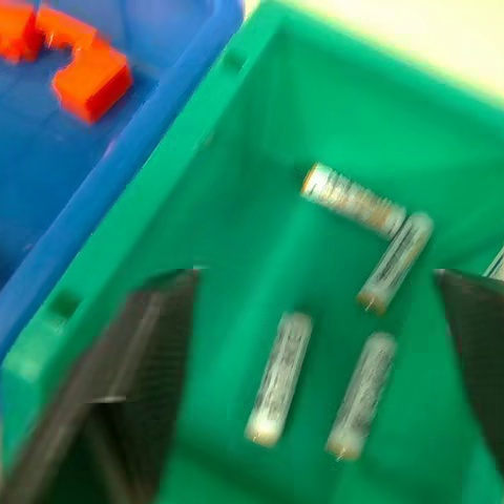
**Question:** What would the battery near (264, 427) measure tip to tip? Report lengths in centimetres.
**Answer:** 6.3cm

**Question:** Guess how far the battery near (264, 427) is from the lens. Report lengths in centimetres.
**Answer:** 18.5cm

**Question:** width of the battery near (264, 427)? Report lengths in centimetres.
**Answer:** 1.5cm

